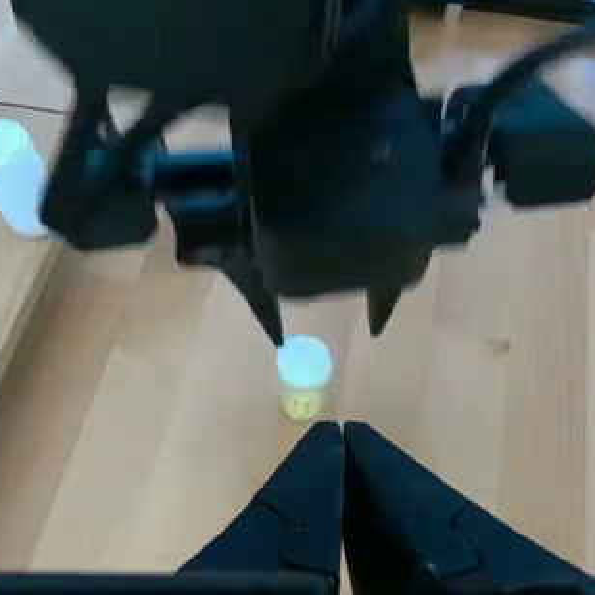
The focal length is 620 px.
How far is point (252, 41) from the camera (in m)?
0.12
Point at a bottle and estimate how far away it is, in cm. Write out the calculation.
Location: (304, 377)
Opposite edges: (279, 378), (331, 378)
Apparent size = 331 - 279 = 52 px
Actual size ≈ 2.5 cm
Distance from the camera = focal length × actual size / apparent size = 620 × 2.5 / 52 = 29.8 cm
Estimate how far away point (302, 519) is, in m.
0.07
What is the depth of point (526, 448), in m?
0.35
